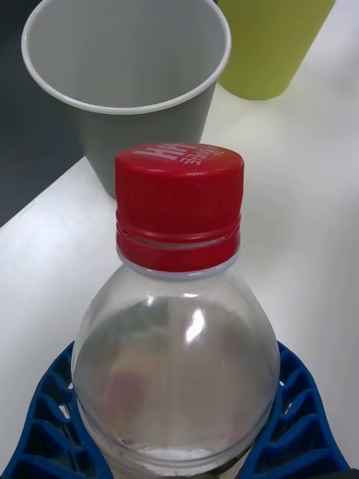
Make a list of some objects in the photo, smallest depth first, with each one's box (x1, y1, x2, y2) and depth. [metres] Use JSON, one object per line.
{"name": "gray cup", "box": [22, 0, 230, 195], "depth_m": 0.431}
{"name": "yellow-green cup", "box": [218, 0, 335, 100], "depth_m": 0.447}

